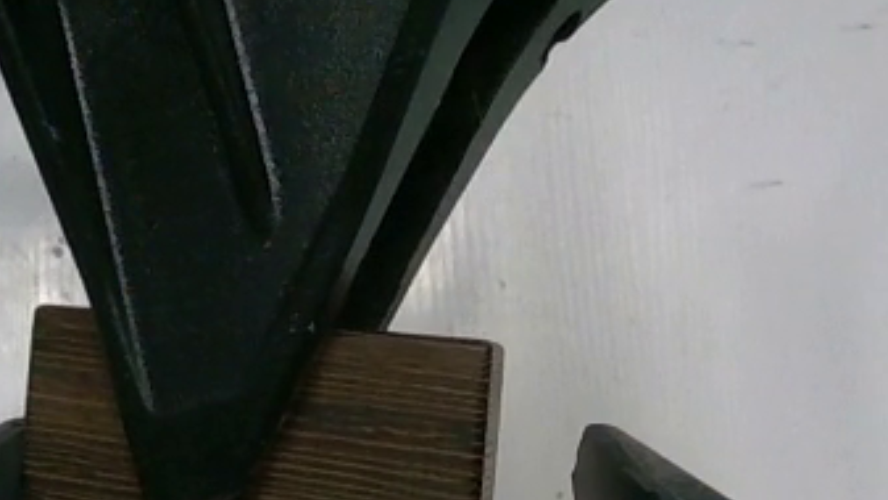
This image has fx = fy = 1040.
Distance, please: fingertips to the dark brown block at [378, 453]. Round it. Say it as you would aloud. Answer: One inch.
